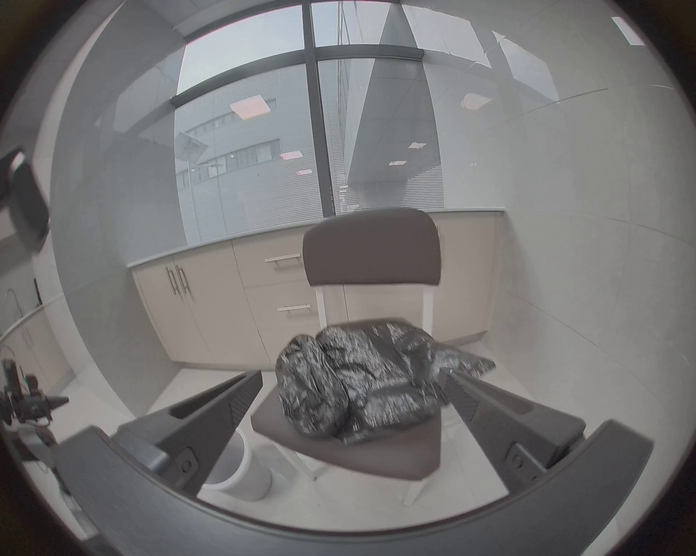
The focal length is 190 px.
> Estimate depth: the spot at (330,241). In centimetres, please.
51.0 centimetres
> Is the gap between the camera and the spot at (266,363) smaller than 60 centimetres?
no
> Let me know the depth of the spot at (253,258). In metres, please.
0.734 metres
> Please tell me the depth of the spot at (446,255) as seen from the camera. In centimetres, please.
72.8 centimetres
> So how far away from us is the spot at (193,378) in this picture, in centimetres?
92.3 centimetres
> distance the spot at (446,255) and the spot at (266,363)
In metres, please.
1.049 metres
